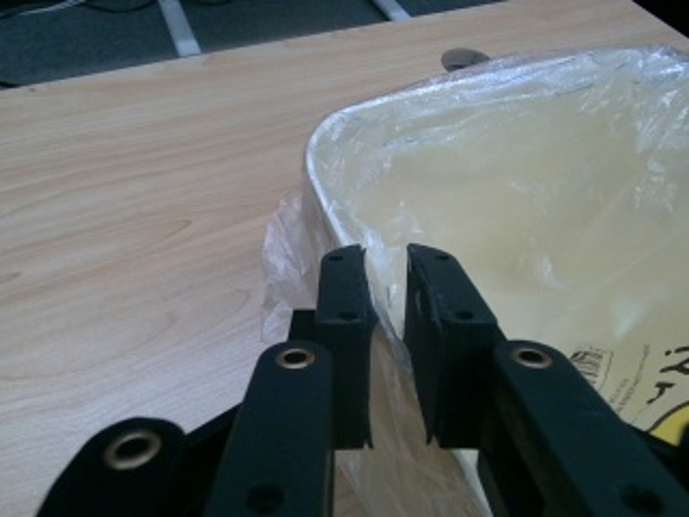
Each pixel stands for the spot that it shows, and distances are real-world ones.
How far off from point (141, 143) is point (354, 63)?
0.191 meters

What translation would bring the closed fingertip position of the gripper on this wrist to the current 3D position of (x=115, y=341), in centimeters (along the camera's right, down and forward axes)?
(-12.9, 3.6, 13.0)

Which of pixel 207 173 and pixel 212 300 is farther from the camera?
pixel 207 173

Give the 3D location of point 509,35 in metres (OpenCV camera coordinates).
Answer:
(0.159, -0.216, 0.453)

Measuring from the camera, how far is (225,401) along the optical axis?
9.11 inches

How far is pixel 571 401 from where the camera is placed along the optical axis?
0.198 ft

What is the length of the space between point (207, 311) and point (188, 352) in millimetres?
25

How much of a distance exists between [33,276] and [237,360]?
0.423 ft

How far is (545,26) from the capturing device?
0.468 meters

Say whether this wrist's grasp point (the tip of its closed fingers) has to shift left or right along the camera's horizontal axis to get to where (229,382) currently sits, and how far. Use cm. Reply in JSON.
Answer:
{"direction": "left", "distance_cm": 6.7}

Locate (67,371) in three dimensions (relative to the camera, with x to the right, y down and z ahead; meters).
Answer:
(-0.140, 0.057, 0.233)

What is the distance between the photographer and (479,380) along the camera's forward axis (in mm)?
75

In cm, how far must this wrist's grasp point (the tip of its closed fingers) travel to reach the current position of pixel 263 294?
16.4

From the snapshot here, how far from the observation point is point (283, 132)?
1.137ft

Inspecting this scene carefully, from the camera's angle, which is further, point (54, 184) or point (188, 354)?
point (54, 184)

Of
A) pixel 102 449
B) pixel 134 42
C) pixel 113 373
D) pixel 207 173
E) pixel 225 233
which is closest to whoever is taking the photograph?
pixel 102 449

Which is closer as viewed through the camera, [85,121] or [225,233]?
[225,233]

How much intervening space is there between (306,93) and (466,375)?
1.117 feet

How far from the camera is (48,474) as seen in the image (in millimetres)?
206

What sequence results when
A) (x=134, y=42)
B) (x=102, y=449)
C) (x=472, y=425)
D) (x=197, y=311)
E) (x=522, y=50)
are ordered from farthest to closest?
(x=134, y=42), (x=522, y=50), (x=197, y=311), (x=472, y=425), (x=102, y=449)

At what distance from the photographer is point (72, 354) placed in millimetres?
237

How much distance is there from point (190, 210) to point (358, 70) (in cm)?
19.8

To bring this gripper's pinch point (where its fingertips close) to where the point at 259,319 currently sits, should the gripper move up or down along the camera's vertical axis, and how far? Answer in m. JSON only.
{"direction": "down", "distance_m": 0.026}

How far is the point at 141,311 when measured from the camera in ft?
0.836

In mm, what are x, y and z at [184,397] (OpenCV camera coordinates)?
(-80, 69, 231)

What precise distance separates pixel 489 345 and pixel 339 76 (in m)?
0.359

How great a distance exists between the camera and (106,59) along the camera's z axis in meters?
1.410
